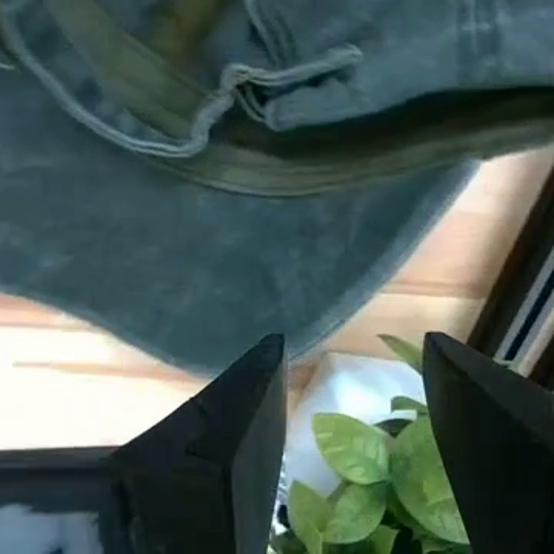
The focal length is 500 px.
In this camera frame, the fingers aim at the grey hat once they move up.
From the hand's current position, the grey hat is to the left.
